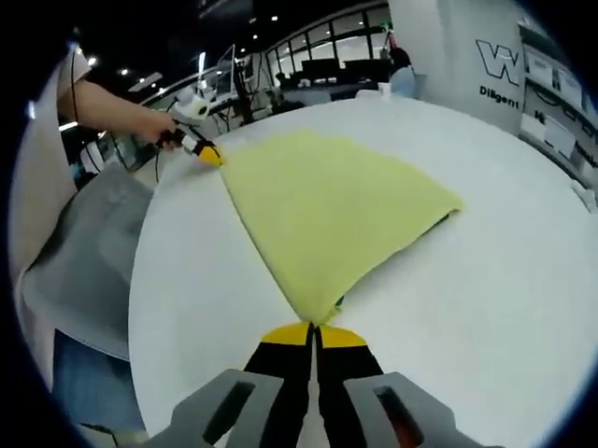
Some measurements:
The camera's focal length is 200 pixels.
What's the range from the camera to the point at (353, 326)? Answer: 4.8 inches
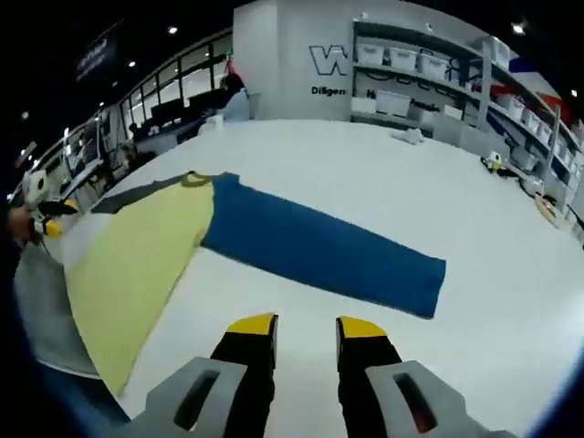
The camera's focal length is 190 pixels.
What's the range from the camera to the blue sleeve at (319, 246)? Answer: 9.2 inches
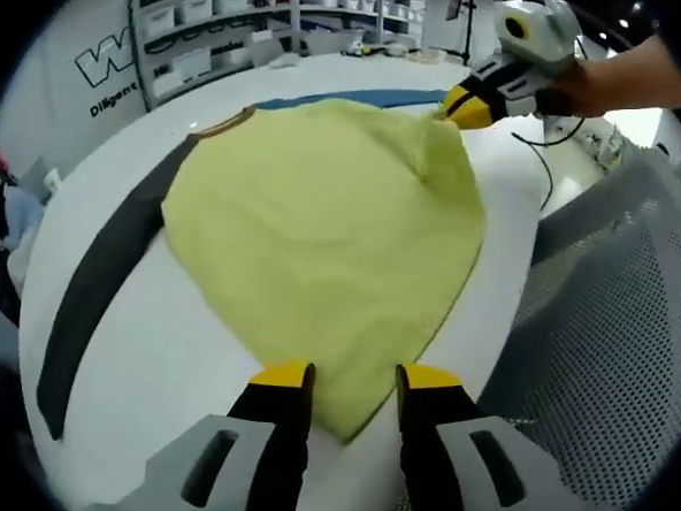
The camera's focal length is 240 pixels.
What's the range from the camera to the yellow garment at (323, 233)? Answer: 7.3 inches
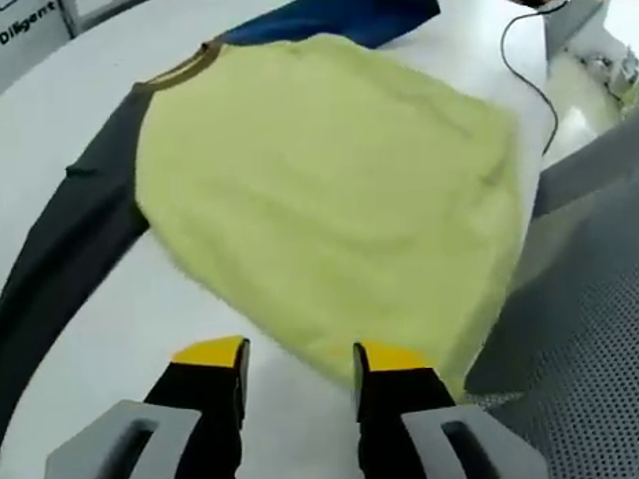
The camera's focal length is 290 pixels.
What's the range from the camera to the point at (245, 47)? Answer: 12.4 inches
